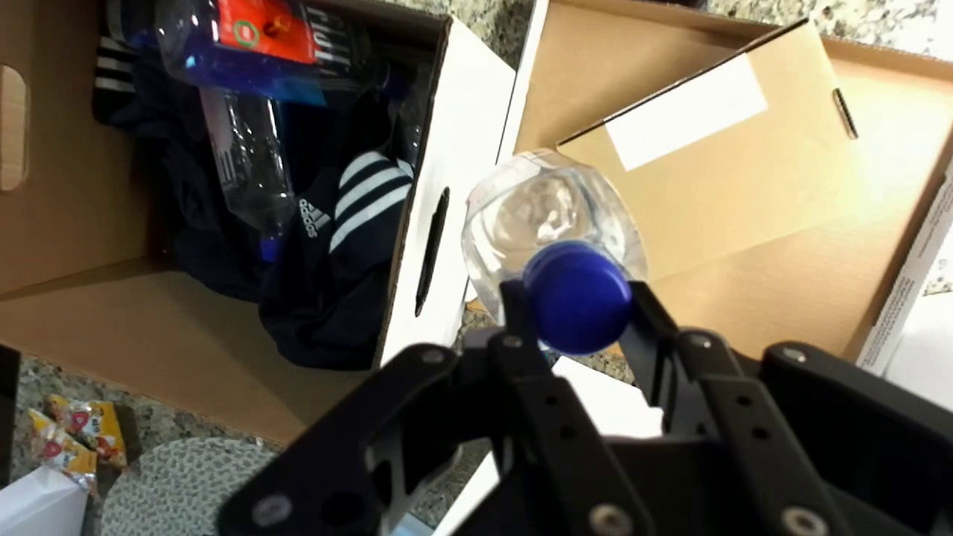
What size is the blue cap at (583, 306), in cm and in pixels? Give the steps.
Real span ≈ 3.3 cm
Edge pixels: (564, 241), (596, 352)
Apparent span = √((596 − 564)² + (352 − 241)²) = 116 px
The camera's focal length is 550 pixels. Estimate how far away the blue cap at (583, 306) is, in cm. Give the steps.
Distance from the camera = focal length × real span ÷ apparent span = 550 × 3.3 ÷ 116 = 15.6 cm
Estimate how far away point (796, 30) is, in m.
0.439
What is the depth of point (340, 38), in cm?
39.2
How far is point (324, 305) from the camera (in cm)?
49.9
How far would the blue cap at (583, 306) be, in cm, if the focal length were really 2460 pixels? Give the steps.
Distance from the camera = focal length × real span ÷ apparent span = 2460 × 3.3 ÷ 116 = 70.0 cm
